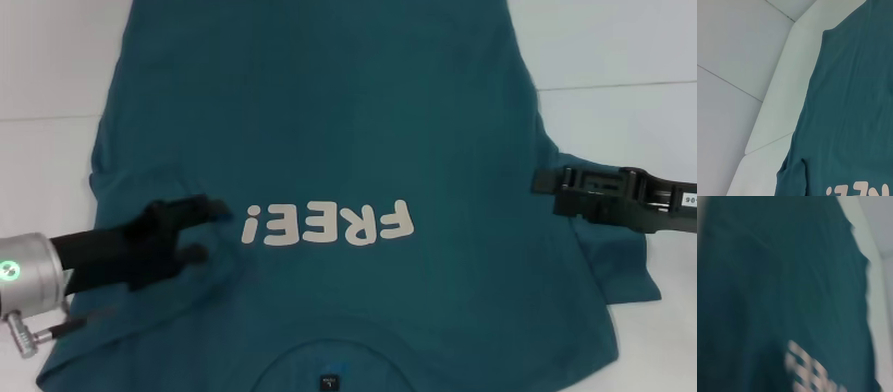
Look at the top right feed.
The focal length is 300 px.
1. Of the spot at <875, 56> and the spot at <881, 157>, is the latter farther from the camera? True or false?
false
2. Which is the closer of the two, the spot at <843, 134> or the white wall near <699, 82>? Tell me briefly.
The spot at <843, 134>, it seems.
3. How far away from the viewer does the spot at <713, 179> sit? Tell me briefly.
91.6 cm.
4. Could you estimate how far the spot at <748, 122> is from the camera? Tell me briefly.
102.6 cm from the camera.
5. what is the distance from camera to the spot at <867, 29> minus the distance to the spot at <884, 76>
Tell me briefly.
Looks like 13.7 cm.
